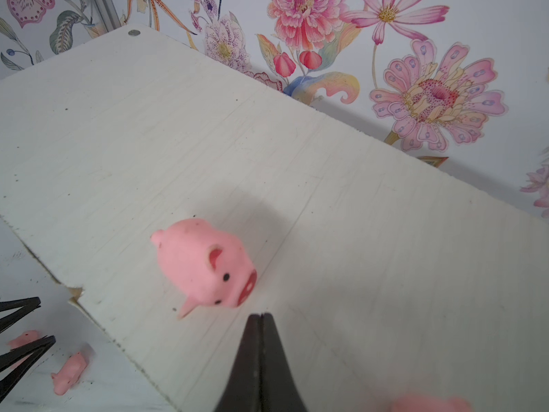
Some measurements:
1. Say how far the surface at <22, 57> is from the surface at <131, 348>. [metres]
0.698 metres.
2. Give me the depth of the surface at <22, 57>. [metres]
0.447 metres.
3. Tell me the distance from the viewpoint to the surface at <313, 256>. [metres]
0.134 metres.
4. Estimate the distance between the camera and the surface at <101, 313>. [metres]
0.107 metres.
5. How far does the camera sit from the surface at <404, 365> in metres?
0.114 metres.
